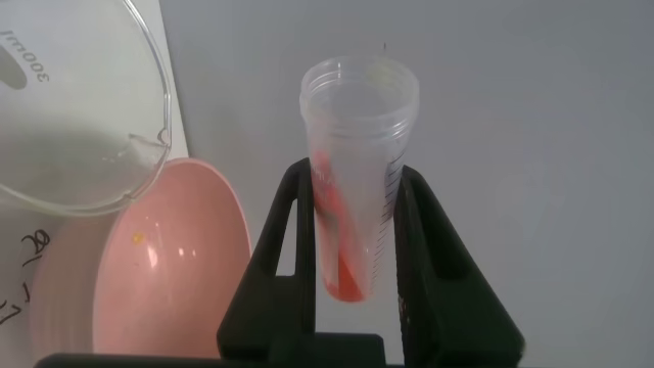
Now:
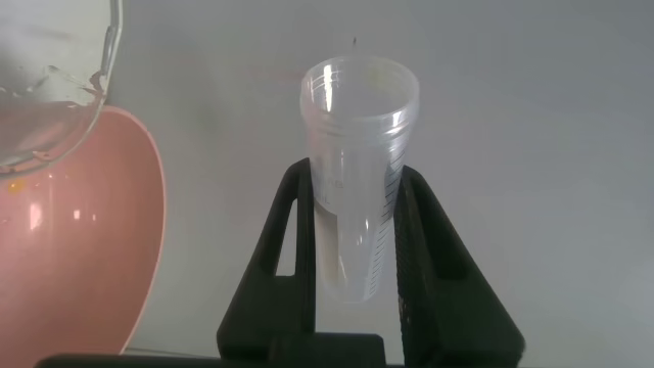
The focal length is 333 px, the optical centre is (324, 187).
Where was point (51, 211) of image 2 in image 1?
[163, 252]
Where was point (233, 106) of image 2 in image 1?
[289, 137]
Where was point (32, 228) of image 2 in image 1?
[152, 269]
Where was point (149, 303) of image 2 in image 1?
hidden
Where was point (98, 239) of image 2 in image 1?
[201, 272]
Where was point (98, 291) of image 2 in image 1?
[207, 315]
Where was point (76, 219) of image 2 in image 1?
[181, 256]
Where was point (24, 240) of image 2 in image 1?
[148, 280]
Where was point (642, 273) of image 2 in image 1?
out of view
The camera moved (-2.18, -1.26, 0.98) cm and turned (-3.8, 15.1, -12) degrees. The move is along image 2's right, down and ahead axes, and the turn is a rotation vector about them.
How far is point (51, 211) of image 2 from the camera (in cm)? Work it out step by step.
Same point in image 1: (163, 252)
Lens distortion: small
With the camera's turn undone = (163, 252) rotated by (3.8, -15.1, 12) degrees = (28, 188)
Shift in x = 28 - 51 = -23 px
Pixels from centre = 28 - 324 = -296 px
Depth = (focal length * move right - pixels from centre * move ahead) / shift = (333 * (-2.18) - (-296) * 0.98) / (-23) = (-725.94 - (-290.08)) / (-23) = -435.86 / (-23) = 19.0 cm
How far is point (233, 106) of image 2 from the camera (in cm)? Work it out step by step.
Same point in image 1: (289, 137)
Lens distortion: small
With the camera's turn undone = (289, 137) rotated by (3.8, -15.1, 12) degrees = (210, 94)
Shift in x = 210 - 233 = -23 px
Pixels from centre = 210 - 324 = -114 px
Depth = (focal length * move right - pixels from centre * move ahead) / shift = (333 * (-2.18) - (-114) * 0.98) / (-23) = (-725.94 - (-111.72)) / (-23) = -614.22 / (-23) = 26.7 cm
